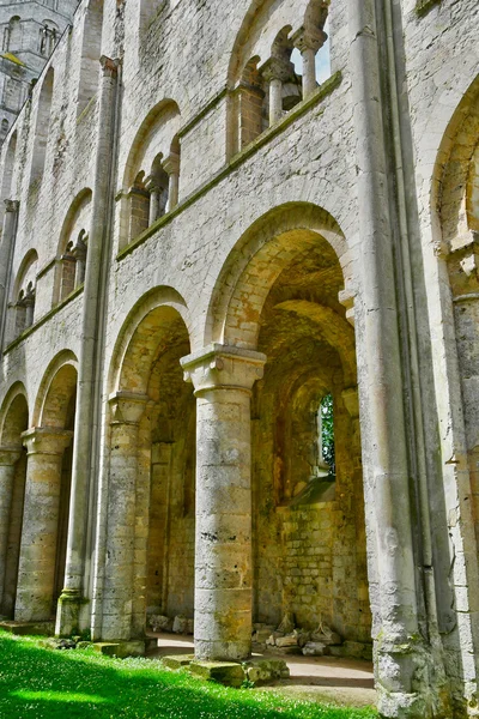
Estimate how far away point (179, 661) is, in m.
8.07
